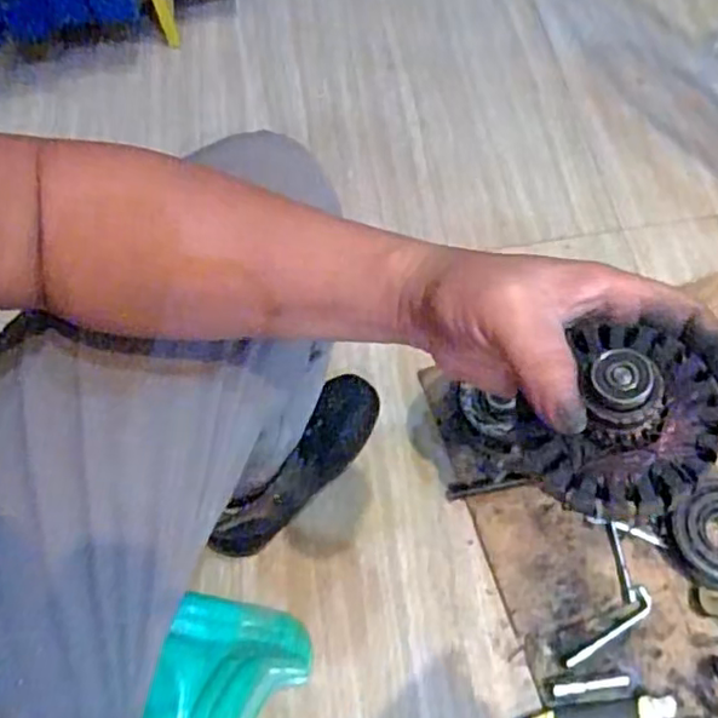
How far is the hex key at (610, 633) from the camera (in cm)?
75.1
